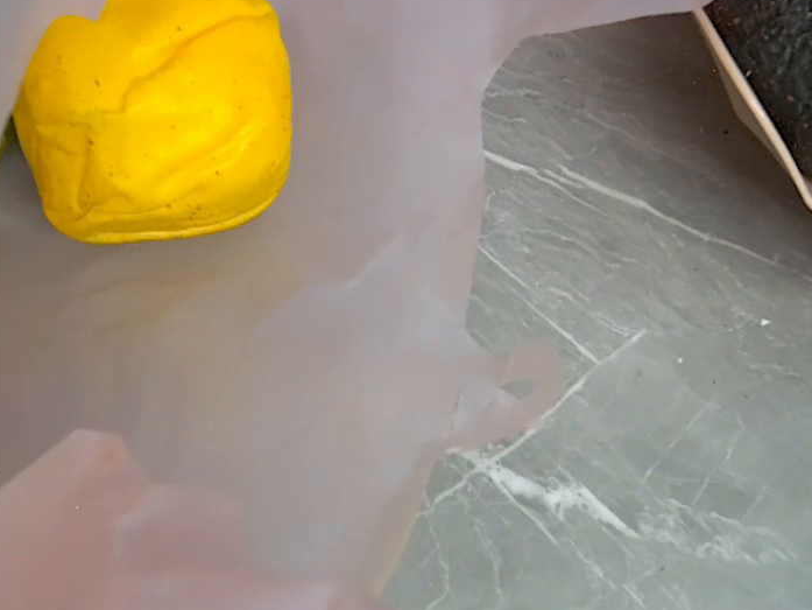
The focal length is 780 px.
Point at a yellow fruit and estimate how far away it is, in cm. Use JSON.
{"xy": [157, 91], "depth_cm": 19.8}
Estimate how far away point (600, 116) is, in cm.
28.6
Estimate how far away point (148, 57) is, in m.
0.198
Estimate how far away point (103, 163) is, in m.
0.198
